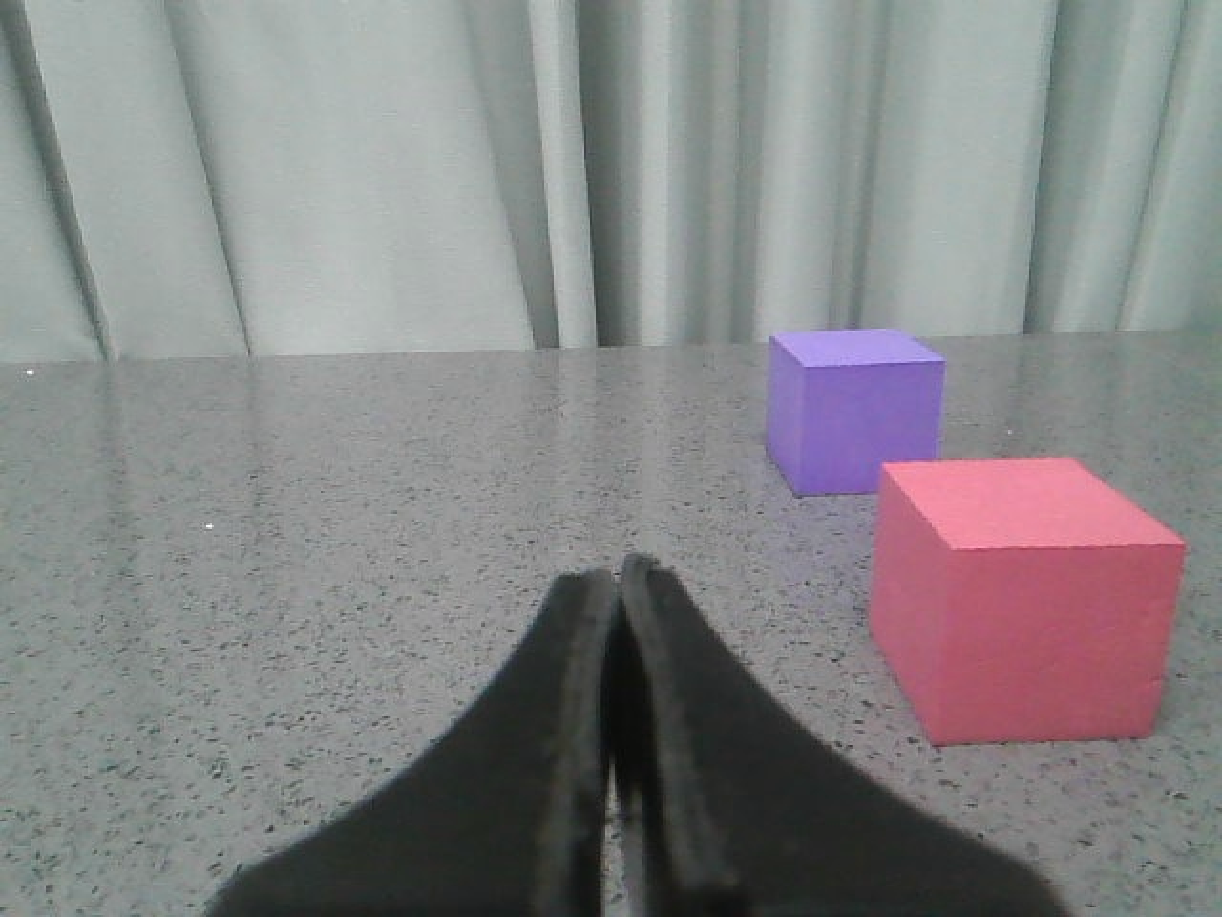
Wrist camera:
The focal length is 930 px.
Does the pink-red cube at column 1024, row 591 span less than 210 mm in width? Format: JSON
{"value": true}
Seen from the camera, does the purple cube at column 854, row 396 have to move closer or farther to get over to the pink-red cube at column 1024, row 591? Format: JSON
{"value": "closer"}
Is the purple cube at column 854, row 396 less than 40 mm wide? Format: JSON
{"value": false}
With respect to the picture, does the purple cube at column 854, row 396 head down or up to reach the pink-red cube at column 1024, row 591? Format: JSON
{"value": "down"}
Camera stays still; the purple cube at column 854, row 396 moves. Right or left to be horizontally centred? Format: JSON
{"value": "left"}
